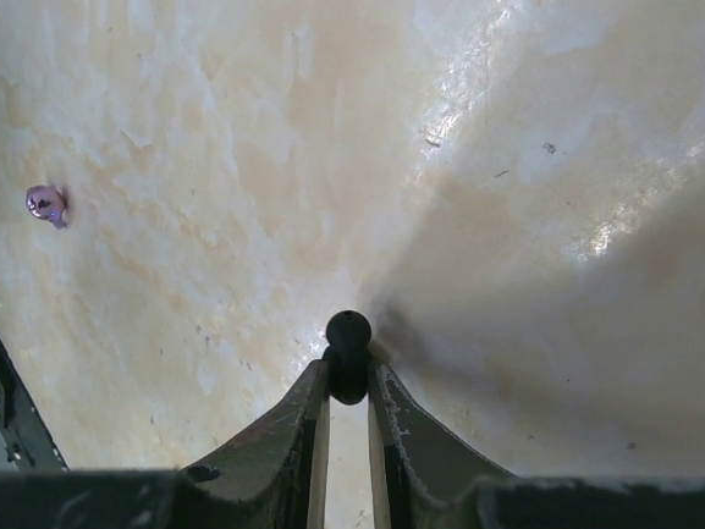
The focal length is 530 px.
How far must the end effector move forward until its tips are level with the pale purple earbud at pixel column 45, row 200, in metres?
0.144
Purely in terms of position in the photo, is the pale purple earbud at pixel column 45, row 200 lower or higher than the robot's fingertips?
higher
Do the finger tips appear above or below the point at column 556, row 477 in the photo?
above
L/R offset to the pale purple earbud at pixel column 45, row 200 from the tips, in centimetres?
left by 16.9
